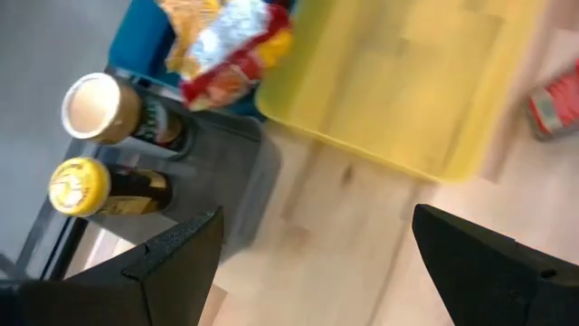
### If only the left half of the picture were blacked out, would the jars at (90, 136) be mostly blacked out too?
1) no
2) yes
2

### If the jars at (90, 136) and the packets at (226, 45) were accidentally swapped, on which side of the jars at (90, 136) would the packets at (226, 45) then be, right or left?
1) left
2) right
1

